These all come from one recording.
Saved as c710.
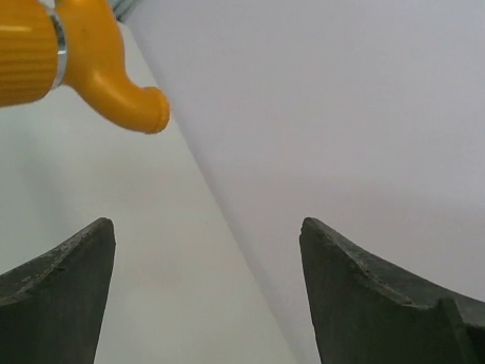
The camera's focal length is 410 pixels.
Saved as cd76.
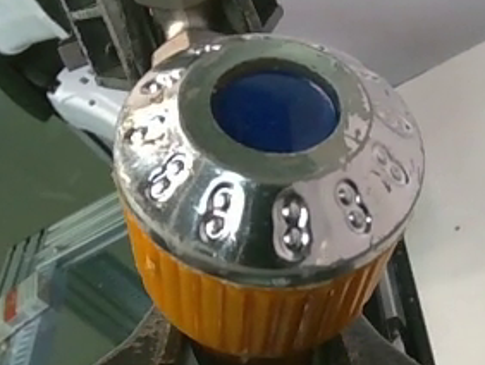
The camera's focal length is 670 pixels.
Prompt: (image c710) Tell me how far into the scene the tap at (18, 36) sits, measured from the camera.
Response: It's about 0.118 m away.

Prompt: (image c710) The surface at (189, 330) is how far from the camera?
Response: 0.557 m from the camera.

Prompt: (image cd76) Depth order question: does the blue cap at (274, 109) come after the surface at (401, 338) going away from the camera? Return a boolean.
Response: False

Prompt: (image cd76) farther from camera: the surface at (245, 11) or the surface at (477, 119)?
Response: I'd go with the surface at (477, 119).

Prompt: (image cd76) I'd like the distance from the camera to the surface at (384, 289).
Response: 0.571 m from the camera.

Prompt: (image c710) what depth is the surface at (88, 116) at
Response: 0.626 m or so.

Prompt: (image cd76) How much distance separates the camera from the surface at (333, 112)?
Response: That's 0.083 m.

